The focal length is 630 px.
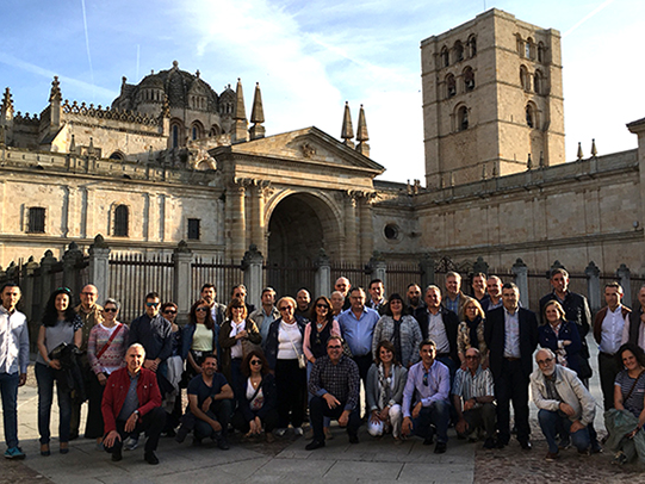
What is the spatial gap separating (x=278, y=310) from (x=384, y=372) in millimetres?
1805

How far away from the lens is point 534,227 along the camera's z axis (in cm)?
3107

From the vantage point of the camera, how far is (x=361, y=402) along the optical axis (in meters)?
9.91

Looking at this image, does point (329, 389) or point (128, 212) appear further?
point (128, 212)

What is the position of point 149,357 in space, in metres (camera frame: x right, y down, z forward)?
(-2.06, 1.37, 7.58)

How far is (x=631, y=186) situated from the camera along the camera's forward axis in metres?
27.3

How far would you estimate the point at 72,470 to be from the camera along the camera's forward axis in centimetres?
644

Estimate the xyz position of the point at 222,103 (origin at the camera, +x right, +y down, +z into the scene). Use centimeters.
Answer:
(-888, -1232, 5628)

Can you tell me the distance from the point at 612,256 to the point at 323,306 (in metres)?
23.7

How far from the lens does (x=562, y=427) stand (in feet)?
21.9

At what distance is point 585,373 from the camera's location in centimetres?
706

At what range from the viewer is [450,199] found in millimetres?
35514

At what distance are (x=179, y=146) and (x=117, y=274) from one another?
23006mm

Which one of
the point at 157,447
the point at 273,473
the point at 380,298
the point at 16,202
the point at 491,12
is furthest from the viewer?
the point at 491,12

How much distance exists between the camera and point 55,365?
7.01 meters

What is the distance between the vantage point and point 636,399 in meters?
6.35

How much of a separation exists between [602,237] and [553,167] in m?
4.53

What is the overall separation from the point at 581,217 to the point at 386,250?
11265mm

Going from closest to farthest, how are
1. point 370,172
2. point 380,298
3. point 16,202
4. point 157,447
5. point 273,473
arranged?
point 273,473 < point 157,447 < point 380,298 < point 16,202 < point 370,172

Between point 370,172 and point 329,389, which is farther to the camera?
point 370,172

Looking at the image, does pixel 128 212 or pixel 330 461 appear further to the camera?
pixel 128 212

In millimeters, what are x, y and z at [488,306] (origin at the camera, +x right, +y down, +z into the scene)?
(2194, 860, 8341)

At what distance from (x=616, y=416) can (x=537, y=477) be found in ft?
3.57
